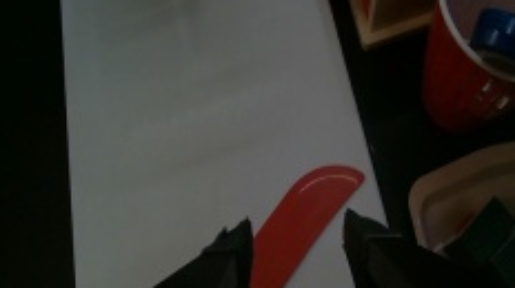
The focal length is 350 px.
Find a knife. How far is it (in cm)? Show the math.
Location: (300, 238)
Opposite edges: (261, 231), (300, 259)
Size in pixels = √((300 − 261)² + (259 − 231)²) = 48 px
Physical size ≈ 3.8 cm
Distance from the camera = focal length × physical size / size in pixels = 350 × 3.8 / 48 = 27.7 cm
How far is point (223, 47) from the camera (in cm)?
33.5
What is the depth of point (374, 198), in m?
0.288
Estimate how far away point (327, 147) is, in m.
0.302
